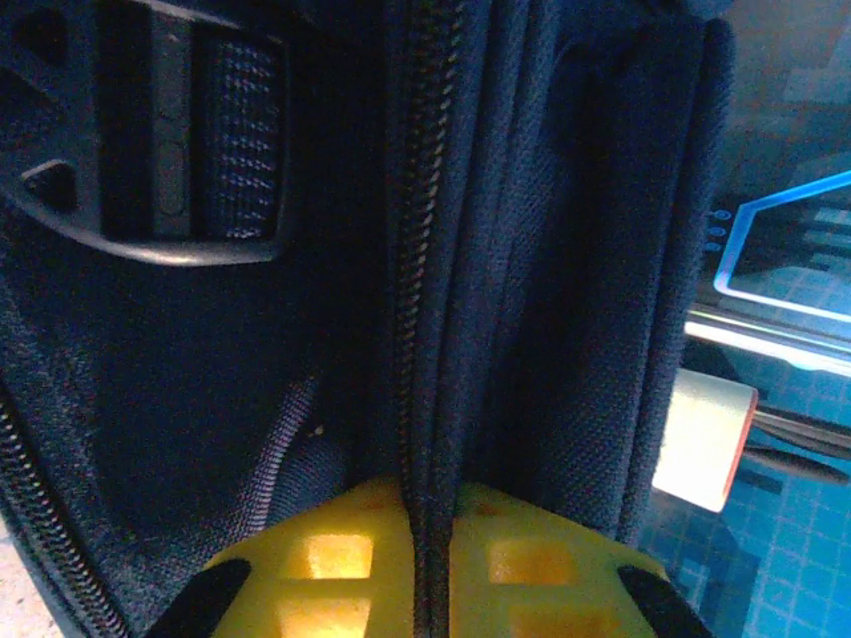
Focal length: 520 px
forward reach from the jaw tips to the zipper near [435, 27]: 5 millimeters.
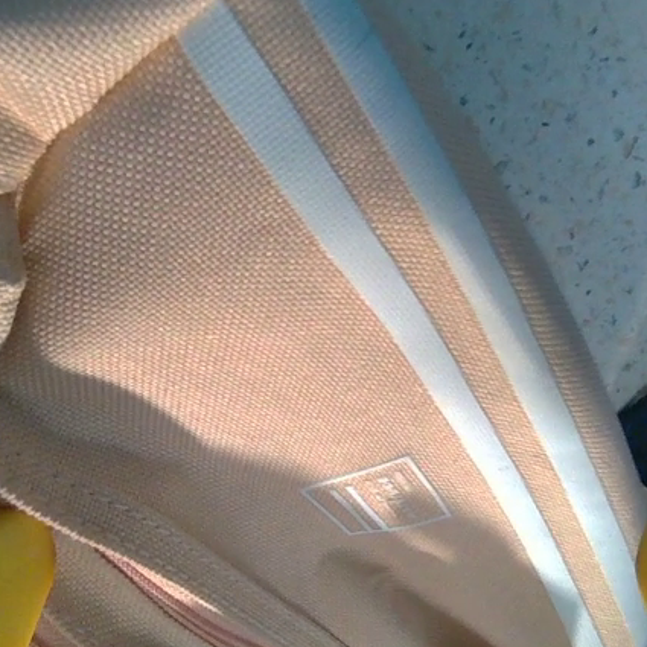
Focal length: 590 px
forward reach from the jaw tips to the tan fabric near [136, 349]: 15 millimeters.
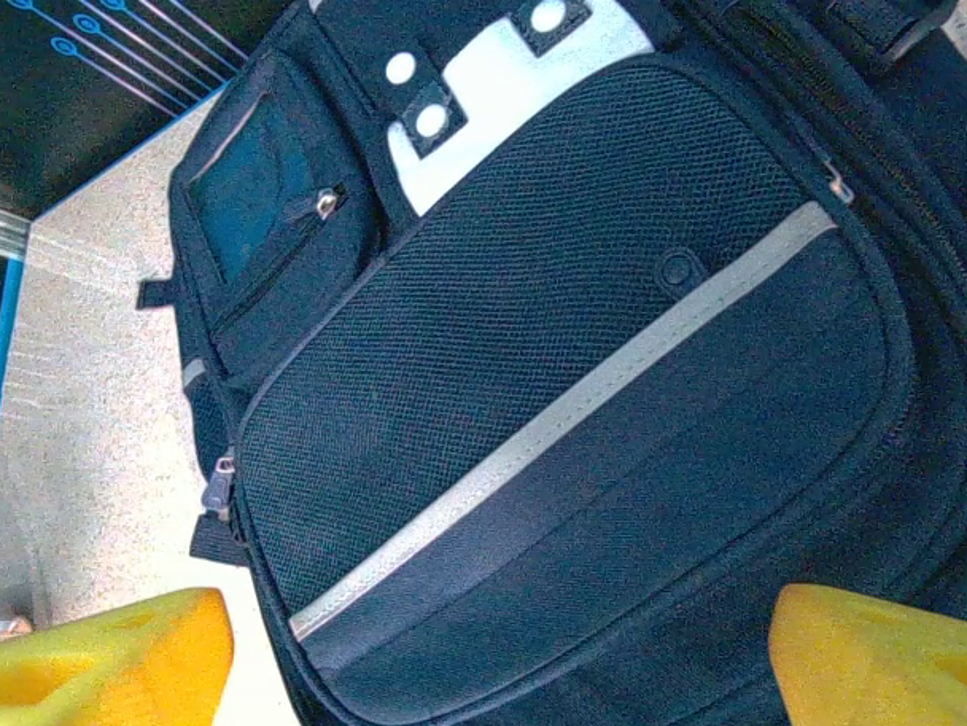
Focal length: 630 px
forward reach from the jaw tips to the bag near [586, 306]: 118 millimeters.
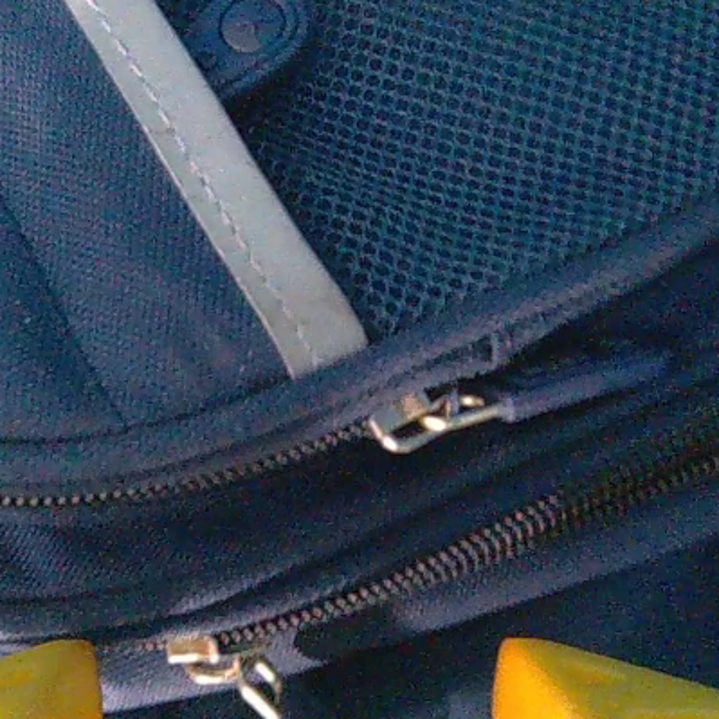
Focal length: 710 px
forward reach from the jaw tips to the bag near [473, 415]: 12 millimeters.
